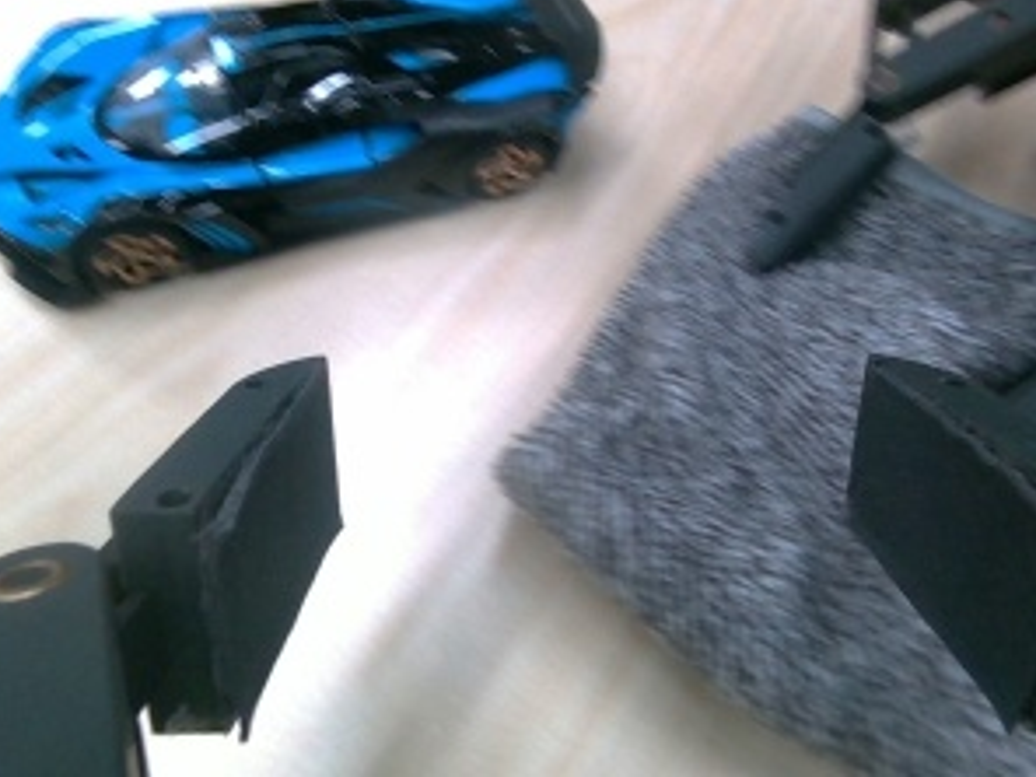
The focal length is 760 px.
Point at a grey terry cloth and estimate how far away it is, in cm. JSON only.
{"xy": [680, 460], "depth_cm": 14.2}
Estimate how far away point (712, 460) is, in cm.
14.2
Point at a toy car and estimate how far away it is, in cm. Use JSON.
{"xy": [201, 138], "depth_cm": 16.8}
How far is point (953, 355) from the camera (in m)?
0.163
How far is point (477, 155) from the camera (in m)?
0.184
